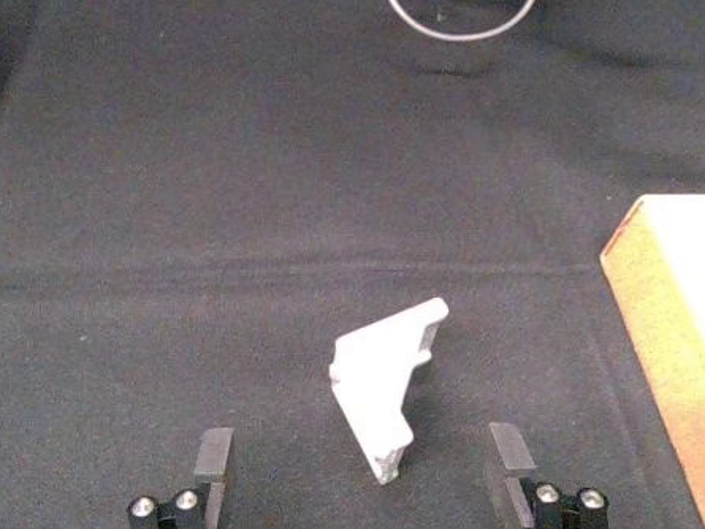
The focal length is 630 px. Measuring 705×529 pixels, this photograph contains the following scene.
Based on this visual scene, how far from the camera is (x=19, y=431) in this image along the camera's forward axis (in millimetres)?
204

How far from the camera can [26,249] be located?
24.4 cm

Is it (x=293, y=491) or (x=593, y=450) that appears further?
(x=593, y=450)

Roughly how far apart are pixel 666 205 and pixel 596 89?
0.124 m

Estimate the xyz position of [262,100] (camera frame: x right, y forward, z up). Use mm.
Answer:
(-45, 307, 82)

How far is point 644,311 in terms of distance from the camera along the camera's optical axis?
0.802ft

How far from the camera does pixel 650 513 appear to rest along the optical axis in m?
0.215

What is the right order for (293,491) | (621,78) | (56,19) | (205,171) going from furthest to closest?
(621,78) → (56,19) → (205,171) → (293,491)

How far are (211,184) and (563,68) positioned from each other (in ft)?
0.691

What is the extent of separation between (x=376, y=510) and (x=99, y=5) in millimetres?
302

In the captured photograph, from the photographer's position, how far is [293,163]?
28.5 cm

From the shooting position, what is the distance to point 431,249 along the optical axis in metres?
0.267

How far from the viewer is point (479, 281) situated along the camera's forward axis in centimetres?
26.1

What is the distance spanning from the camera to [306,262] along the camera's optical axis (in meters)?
0.256

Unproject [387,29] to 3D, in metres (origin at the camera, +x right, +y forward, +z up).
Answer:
(0.020, 0.352, 0.135)

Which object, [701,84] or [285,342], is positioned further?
[701,84]

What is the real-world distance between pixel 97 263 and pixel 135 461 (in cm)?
8.2

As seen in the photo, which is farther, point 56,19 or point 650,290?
point 56,19

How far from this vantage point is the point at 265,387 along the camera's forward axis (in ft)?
0.733

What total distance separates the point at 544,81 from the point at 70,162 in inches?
9.78

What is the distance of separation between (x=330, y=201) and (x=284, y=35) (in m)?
0.121

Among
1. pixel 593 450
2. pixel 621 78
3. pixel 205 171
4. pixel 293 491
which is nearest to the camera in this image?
pixel 293 491

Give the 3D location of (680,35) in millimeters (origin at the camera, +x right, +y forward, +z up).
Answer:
(200, 384, 140)
